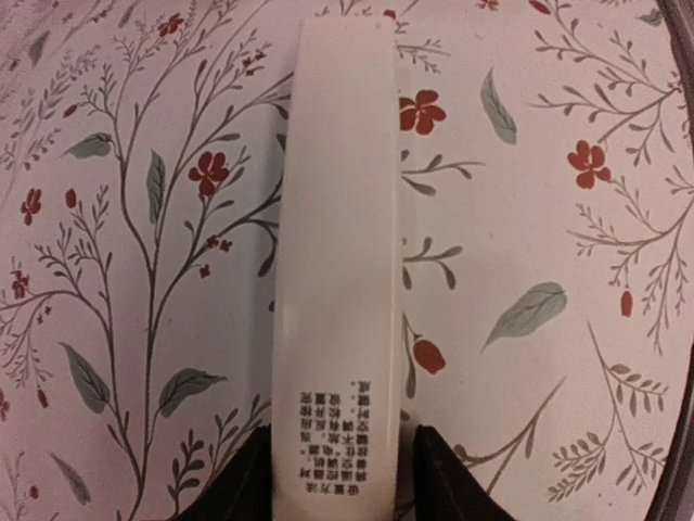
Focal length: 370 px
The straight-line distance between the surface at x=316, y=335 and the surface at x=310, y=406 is 1.6 centimetres.
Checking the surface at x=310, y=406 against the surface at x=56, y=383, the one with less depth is the surface at x=310, y=406.
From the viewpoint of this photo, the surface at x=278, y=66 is 12.4 centimetres away.
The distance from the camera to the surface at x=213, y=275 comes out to 11.0 centimetres.
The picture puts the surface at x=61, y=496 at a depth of 9.9 centimetres.
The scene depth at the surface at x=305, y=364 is 7.9 centimetres.
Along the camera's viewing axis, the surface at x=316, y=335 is 8.0 centimetres out.
